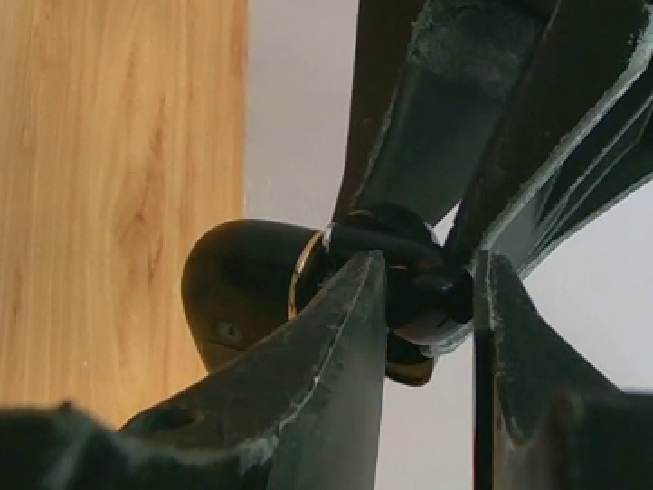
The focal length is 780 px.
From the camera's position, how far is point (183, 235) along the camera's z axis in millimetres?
584

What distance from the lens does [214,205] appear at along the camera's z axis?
62.8 cm

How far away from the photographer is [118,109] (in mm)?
508

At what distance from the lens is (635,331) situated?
56.6 centimetres

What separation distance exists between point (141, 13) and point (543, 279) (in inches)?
13.69

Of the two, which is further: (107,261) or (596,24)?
(107,261)

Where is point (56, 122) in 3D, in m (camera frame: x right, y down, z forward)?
(-0.147, -0.070, 0.455)

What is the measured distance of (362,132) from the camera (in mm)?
172

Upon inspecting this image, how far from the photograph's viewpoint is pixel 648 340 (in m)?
0.562

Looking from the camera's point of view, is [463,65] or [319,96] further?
[319,96]

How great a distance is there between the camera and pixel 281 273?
15.5 centimetres

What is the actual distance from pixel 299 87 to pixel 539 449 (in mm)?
649

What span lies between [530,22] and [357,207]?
6.1 centimetres

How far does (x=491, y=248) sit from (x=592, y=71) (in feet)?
0.132

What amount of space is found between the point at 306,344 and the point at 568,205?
9.8 centimetres

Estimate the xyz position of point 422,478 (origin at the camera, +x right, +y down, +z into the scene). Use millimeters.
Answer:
(77, 180, 614)

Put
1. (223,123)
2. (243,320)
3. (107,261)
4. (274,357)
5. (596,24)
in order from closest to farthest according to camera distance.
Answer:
1. (274,357)
2. (596,24)
3. (243,320)
4. (107,261)
5. (223,123)

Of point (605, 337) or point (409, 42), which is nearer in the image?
point (409, 42)

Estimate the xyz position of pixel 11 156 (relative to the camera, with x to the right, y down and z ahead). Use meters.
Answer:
(-0.158, -0.046, 0.422)

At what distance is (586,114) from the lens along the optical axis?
0.139 metres

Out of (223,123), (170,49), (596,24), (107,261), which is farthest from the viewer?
(223,123)

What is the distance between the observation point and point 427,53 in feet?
0.547

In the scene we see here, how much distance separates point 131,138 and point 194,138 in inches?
3.26
